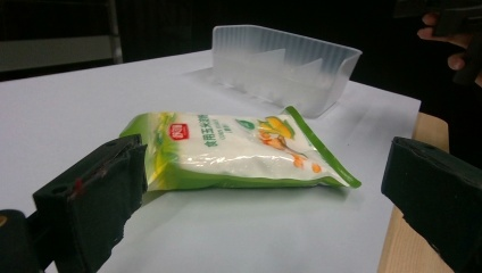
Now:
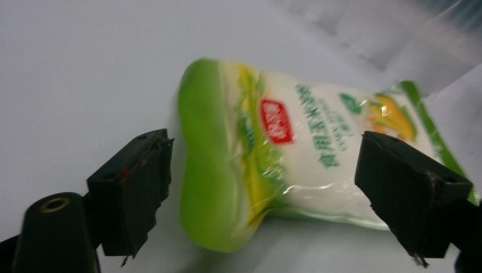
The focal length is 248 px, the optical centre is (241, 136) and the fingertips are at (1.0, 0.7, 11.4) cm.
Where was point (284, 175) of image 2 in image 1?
[177, 152]
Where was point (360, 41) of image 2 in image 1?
[262, 93]
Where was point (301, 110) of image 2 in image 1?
[198, 125]
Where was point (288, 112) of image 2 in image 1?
[188, 126]
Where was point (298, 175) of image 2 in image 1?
[187, 151]
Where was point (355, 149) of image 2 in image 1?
[231, 138]
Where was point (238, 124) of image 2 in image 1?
[154, 138]
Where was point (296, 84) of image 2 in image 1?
[197, 114]
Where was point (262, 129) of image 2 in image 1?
[167, 135]
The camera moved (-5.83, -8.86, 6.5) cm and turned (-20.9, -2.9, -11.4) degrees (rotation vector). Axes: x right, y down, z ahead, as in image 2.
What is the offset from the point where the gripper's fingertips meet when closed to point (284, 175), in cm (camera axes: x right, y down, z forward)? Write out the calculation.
Match in image 1: (177, 152)
Lens distortion: small
With the camera's turn undone = (177, 152) rotated by (20.9, 2.9, 11.4) degrees = (195, 48)
Parallax in y = 48 − 175 = -127 px
Pixels from centre = 48 − 136 = -88 px
Depth = (focal length × move down − pixels from centre × move ahead) ÷ parallax = (248 × (-8.86) − (-88) × 6.5) ÷ (-127) = (-2197.28 − (-572)) ÷ (-127) = -1625.28 ÷ (-127) = 12.8 cm
Right of the camera = (x − centre x) × depth ÷ focal length = (284 − 241) × 12.8 ÷ 248 = 2.2 cm
Down from the camera = (y − centre y) × depth ÷ focal length = (175 − 136) × 12.8 ÷ 248 = 2.0 cm
From the fingertips = (right, down, depth) − fingertips = (2.2, 2.0, 12.8) − (1.0, 0.7, 11.4) = (1.2, 1.3, 1.4) cm
Is that point where the fingertips would close? maybe
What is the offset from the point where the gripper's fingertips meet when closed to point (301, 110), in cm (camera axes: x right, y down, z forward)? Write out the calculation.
Match in image 1: (198, 125)
Lens distortion: small
With the camera's turn undone = (198, 125) rotated by (20.9, 2.9, 11.4) degrees = (220, 21)
Parallax in y = 21 − 110 = -89 px
Pixels from centre = 21 − 136 = -115 px
Depth = (focal length × move down − pixels from centre × move ahead) ÷ parallax = (248 × (-8.86) − (-115) × 6.5) ÷ (-89) = (-2197.28 − (-747.5)) ÷ (-89) = -1449.78 ÷ (-89) = 16.3 cm
Right of the camera = (x − centre x) × depth ÷ focal length = (301 − 241) × 16.3 ÷ 248 = 3.9 cm
Down from the camera = (y − centre y) × depth ÷ focal length = (110 − 136) × 16.3 ÷ 248 = -1.7 cm
From the fingertips = (right, down, depth) − fingertips = (3.9, -1.7, 16.3) − (1.0, 0.7, 11.4) = (2.9, -2.4, 4.9) cm
Is that point where the fingertips would close? no
